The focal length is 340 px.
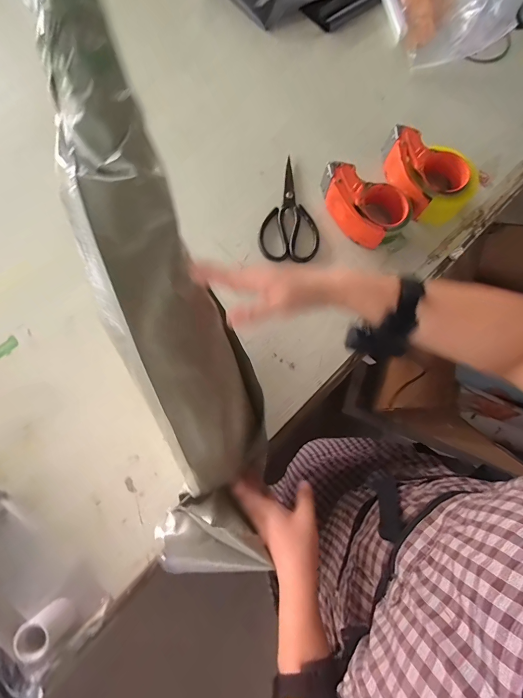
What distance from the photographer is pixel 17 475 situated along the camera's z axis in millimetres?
483

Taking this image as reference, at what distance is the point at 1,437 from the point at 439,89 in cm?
108.4

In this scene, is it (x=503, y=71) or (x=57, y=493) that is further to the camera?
(x=503, y=71)

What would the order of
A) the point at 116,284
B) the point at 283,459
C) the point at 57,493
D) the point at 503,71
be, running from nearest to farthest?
the point at 116,284 < the point at 57,493 < the point at 503,71 < the point at 283,459

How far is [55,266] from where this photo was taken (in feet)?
1.871

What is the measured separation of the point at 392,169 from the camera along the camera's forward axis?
2.006 feet

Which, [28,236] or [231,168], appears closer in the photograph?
[28,236]

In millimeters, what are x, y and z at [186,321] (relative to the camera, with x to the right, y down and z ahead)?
(-88, -32, 402)

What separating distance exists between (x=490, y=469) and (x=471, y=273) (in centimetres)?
59.9

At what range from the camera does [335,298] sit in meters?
0.371

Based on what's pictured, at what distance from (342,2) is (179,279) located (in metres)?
0.800

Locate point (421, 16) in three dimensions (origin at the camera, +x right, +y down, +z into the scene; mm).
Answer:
(343, -716, 733)

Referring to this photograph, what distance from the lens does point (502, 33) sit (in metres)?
0.718

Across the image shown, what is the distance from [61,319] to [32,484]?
0.248 meters

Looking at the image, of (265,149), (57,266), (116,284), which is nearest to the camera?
(116,284)

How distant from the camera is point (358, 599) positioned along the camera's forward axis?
39.1cm

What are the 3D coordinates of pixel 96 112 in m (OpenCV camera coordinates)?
(-0.181, -0.259, 0.374)

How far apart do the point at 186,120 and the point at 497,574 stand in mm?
794

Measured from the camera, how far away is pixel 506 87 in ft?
2.540

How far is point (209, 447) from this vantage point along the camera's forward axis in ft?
1.353

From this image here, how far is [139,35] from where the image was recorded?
682mm

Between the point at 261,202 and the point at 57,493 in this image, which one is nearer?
the point at 57,493

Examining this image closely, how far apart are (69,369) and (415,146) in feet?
2.255
